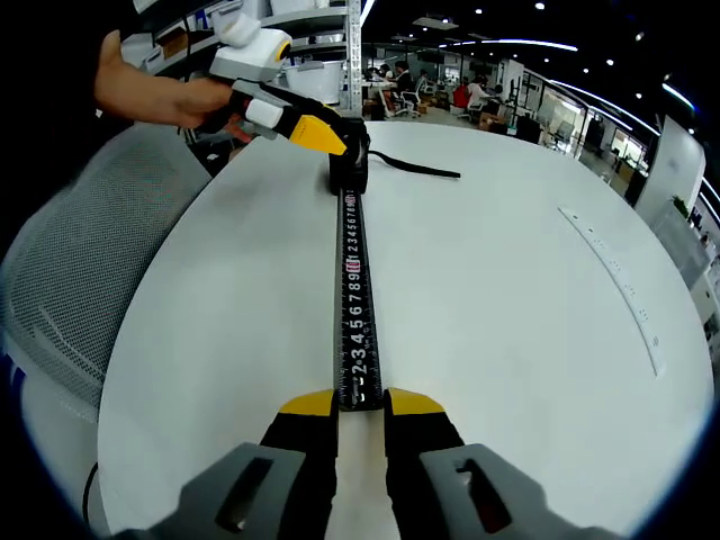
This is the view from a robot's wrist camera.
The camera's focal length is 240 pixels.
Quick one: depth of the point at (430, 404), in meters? 0.083
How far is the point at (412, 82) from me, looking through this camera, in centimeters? 320.9
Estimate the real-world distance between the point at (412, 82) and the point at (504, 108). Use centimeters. 196.6
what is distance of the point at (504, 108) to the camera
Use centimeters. 326.0
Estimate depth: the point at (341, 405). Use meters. 0.108
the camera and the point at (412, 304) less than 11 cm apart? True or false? False
